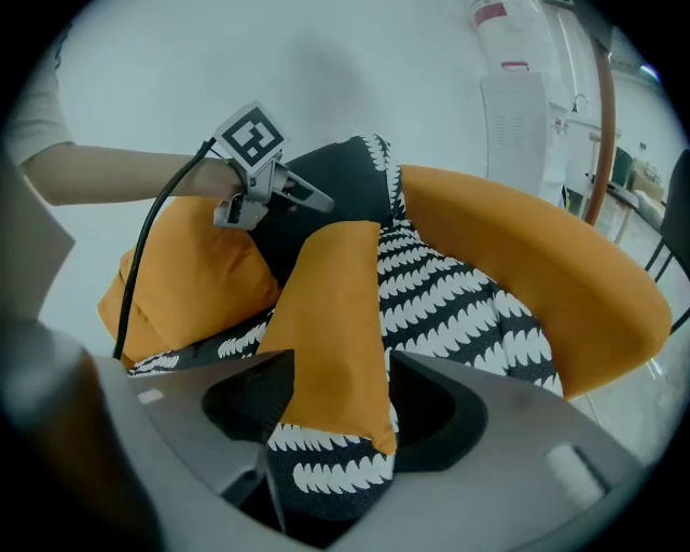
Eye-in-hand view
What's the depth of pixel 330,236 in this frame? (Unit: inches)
~12 inches

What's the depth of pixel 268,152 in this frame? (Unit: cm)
~15 centimeters

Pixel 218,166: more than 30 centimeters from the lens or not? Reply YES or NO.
NO

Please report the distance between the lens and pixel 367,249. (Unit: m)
~0.29 meters

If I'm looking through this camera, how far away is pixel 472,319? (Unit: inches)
~7 inches

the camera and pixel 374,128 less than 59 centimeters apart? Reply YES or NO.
YES

